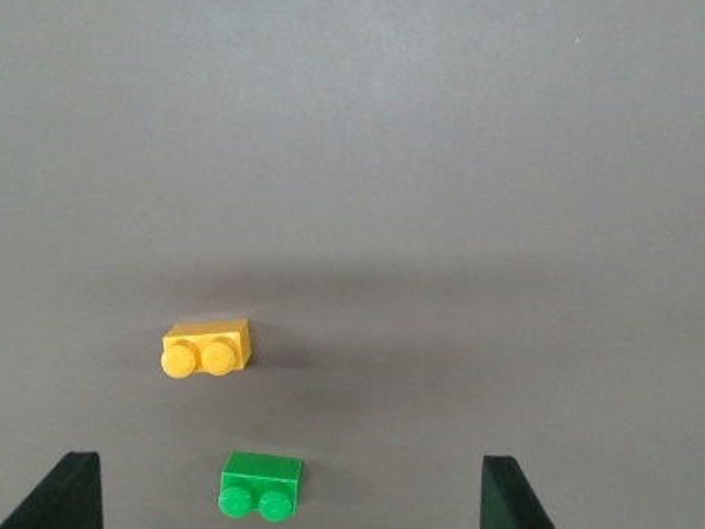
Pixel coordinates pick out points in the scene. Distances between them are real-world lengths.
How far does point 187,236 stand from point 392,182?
0.175m

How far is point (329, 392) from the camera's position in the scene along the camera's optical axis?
0.560 metres

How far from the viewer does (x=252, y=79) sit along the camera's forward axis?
0.508 meters

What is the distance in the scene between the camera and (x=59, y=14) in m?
0.497

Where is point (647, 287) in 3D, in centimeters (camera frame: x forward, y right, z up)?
(54.2, 24.4, -1.9)

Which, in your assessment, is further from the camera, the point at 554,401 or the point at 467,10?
the point at 554,401

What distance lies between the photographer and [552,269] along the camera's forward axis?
0.539 meters

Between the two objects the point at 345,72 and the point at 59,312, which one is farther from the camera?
the point at 59,312

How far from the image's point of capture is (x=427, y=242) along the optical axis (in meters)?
0.534

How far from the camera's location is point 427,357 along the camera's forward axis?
0.554m

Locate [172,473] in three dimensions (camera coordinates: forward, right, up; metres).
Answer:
(0.575, -0.159, -0.183)

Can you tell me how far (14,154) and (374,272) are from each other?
12.33 inches

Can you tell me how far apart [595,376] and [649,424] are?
6.5cm

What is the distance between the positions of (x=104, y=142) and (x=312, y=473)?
0.333 m

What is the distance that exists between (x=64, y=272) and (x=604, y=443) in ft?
1.586

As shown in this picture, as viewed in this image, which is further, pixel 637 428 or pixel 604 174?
pixel 637 428

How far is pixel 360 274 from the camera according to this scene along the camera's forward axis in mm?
539

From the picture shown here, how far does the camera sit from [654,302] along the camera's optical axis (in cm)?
54.4

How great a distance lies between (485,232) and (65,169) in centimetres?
35.0

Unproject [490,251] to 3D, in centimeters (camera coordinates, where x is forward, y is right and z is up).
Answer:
(53.6, 11.4, 1.2)

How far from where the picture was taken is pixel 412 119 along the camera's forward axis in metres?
0.515
